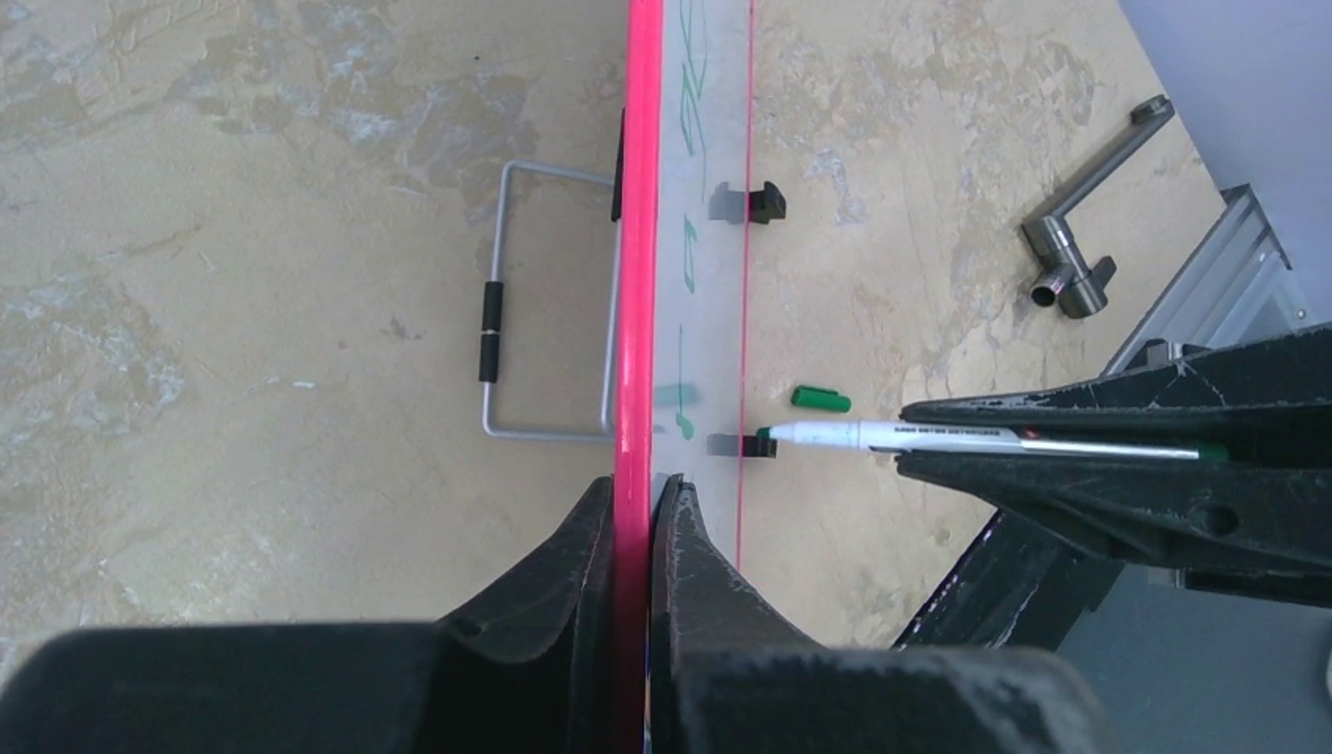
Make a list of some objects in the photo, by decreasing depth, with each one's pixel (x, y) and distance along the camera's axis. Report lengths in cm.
metal faucet: [1067, 280]; 50.7 cm
green marker cap: [817, 398]; 44.2 cm
black plastic clip: [751, 445]; 42.2 cm

